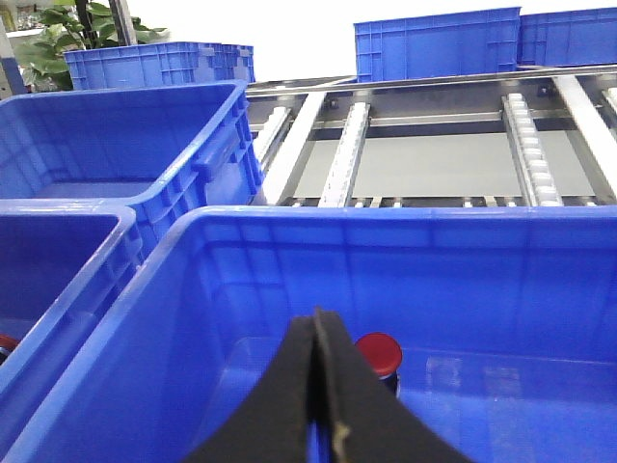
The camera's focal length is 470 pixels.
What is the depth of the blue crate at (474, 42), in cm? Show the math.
True size: about 42.4 cm
Edges: (357, 51), (517, 39)
Apparent size = sqrt((517 - 357)^2 + (51 - 39)^2) = 160 px
Distance from the camera = focal length * true size / apparent size = 470 * 42.4 / 160 = 124.5 cm
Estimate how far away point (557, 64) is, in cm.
156.7
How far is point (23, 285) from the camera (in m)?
0.535
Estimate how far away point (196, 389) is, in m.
0.422
